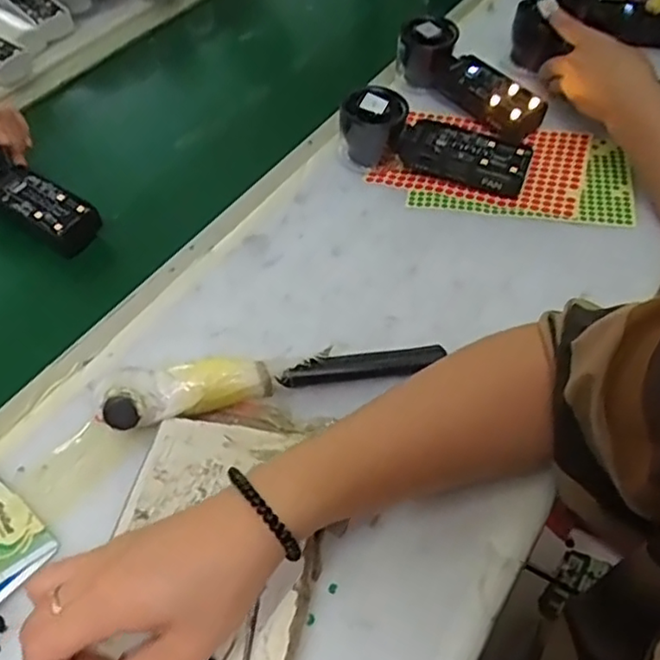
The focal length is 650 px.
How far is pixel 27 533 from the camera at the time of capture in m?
0.38

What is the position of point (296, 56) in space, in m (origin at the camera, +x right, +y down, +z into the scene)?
(-0.067, -0.550, 1.303)

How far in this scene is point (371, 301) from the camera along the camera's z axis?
0.49 meters

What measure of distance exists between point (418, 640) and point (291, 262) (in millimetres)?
292

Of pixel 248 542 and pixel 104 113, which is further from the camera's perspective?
pixel 104 113

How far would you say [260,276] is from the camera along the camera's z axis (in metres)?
0.51

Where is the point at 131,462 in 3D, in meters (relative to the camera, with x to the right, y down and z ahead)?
(-0.125, 0.084, 0.409)

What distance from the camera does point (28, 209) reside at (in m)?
0.56

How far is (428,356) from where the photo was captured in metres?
0.43

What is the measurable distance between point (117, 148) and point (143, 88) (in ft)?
0.30

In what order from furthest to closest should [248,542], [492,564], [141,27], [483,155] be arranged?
[141,27]
[483,155]
[492,564]
[248,542]

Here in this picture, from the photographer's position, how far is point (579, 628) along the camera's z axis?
0.46m

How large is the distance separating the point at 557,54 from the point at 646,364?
0.42 meters

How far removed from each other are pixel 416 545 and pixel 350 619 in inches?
2.16

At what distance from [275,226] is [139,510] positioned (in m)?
0.26

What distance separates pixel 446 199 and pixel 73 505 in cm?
37.0

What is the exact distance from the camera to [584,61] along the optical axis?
609 mm

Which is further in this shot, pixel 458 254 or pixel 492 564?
pixel 458 254

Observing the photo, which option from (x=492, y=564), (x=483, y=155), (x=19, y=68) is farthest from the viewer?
(x=19, y=68)

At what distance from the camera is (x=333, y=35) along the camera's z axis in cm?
120.2

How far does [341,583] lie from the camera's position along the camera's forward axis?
14.07 inches

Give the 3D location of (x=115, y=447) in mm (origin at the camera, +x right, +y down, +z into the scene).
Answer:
(-139, 76, 418)

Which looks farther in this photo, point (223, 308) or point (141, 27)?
point (141, 27)
